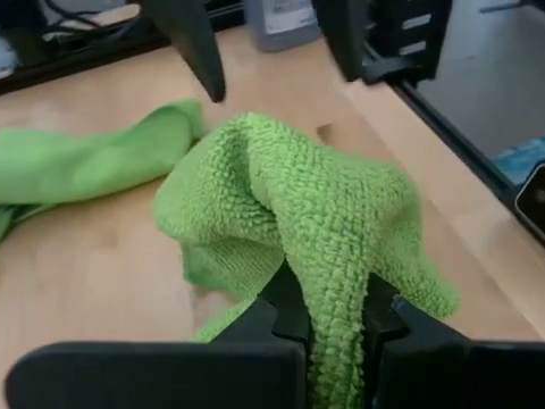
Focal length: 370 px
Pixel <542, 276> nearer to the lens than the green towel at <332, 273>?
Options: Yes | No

No

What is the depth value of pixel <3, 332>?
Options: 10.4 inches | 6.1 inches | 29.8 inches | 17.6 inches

10.4 inches

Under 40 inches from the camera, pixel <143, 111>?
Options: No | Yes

Yes

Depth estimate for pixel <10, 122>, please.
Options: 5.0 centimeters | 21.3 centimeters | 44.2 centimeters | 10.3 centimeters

44.2 centimeters

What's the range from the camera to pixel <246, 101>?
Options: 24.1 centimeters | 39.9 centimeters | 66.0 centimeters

39.9 centimeters

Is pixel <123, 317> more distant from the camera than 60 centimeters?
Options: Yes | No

No

